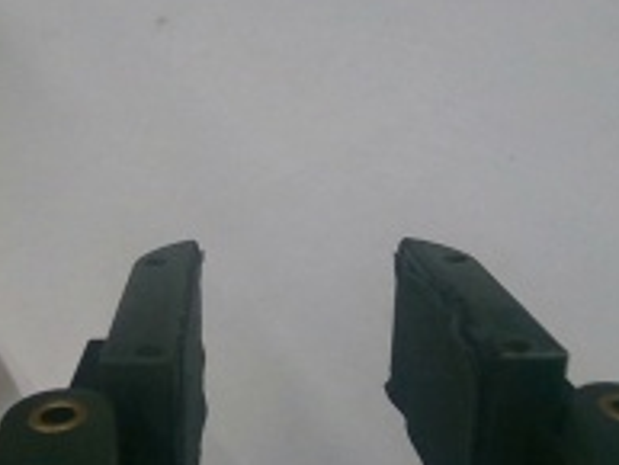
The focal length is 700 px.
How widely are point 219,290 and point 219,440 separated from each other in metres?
0.040

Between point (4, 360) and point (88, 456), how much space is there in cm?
11.5

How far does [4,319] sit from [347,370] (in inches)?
3.41

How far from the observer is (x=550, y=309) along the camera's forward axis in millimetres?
176

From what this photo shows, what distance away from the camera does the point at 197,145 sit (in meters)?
0.208

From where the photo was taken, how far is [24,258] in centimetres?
18.1

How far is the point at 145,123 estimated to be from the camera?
0.213 metres

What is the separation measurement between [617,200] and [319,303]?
0.088m

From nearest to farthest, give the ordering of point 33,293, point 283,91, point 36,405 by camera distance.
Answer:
point 36,405, point 33,293, point 283,91

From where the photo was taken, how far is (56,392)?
0.231 feet

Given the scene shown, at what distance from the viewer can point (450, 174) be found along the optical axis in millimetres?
203

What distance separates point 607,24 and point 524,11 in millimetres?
27

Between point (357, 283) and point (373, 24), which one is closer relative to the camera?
point (357, 283)

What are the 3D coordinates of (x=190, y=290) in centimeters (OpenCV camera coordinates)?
(-1.5, 0.7, 8.9)

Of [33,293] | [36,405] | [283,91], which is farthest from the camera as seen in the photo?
[283,91]

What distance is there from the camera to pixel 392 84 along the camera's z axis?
0.744 feet

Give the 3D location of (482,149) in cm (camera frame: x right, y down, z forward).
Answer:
(5.0, -2.4, 21.0)

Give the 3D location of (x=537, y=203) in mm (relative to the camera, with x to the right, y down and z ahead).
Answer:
(61, -8, 197)

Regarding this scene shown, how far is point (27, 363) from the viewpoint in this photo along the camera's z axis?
0.162 meters

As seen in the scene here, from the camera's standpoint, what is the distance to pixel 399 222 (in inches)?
7.55

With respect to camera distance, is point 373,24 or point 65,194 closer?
point 65,194

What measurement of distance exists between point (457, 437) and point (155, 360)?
33mm

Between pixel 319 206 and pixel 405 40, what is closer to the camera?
pixel 319 206
